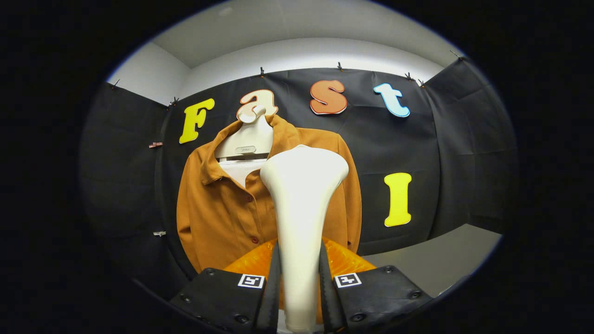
what depth is the white garment steamer at pixel (300, 222) at
Give it in cm. Number only.
Answer: 11.6
what depth is the rust-orange shirt at pixel (222, 208) at
Give it in cm. Number only.
Answer: 28.0
what depth is the surface at (241, 71) at
Give it in cm. Number only.
Answer: 98.0
what depth is the surface at (408, 259) at
Give it in cm. Number only.
Answer: 25.6
what depth is the surface at (248, 116) at
Give it in cm. Number only.
Answer: 31.3
what depth is the surface at (216, 122) at
Give it in cm. Number only.
Answer: 71.4
Okay, the surface at (403, 174) versus the surface at (242, 66): which one's closer to the camera?
Answer: surface at (403, 174)
Please tell me the depth of the surface at (241, 253) as seen from the camera. Give it in cm. Number only.
Answer: 26.3
